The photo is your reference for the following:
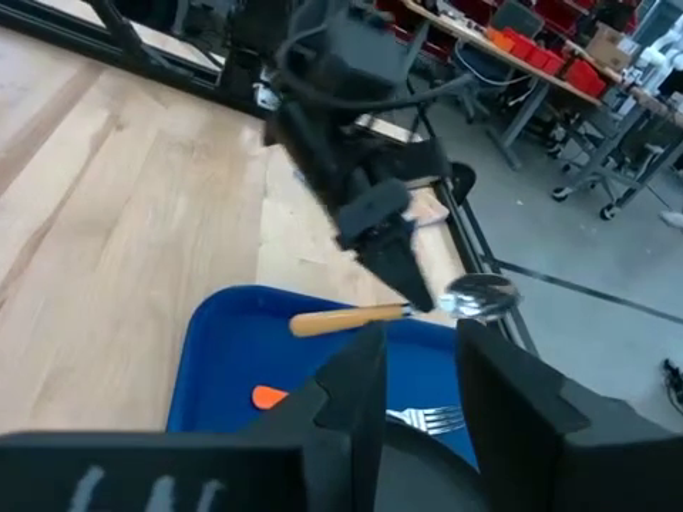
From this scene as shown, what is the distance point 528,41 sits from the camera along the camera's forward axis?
314.3cm

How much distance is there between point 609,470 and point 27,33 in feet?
2.604

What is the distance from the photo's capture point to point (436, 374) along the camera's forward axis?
482 millimetres

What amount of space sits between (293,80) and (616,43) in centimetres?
411.4

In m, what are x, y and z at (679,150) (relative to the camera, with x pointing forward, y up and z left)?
(3.480, 0.855, -2.722)

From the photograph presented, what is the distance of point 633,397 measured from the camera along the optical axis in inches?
80.66

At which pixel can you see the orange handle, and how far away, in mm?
(343,320), 428 mm

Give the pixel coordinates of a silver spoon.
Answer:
(478, 296)

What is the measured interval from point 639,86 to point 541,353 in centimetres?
228.7

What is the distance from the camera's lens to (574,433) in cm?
5.5

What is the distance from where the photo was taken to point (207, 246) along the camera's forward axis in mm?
484

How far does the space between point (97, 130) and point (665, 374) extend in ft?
9.112

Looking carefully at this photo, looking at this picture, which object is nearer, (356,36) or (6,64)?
(356,36)

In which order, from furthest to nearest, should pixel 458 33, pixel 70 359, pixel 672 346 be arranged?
pixel 458 33 → pixel 672 346 → pixel 70 359

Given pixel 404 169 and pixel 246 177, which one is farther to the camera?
pixel 246 177

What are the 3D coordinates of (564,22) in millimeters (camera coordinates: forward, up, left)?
(3728, 1977, -1882)

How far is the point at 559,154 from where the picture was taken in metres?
4.306

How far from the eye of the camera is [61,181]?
1.542 feet

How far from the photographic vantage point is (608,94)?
3.463m
